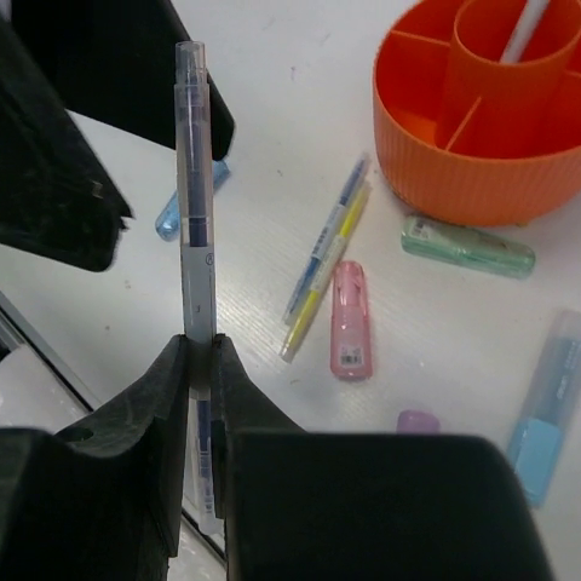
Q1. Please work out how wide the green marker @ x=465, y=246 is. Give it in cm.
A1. 2.7 cm

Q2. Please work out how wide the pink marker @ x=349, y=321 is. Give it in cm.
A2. 2.6 cm

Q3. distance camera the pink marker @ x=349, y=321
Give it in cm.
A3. 32.5 cm

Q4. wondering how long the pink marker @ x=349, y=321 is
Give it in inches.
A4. 3.4 in

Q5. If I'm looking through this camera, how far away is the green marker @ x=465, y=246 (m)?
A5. 0.322 m

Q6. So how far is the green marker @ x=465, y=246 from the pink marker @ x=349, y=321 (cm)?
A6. 9.4 cm

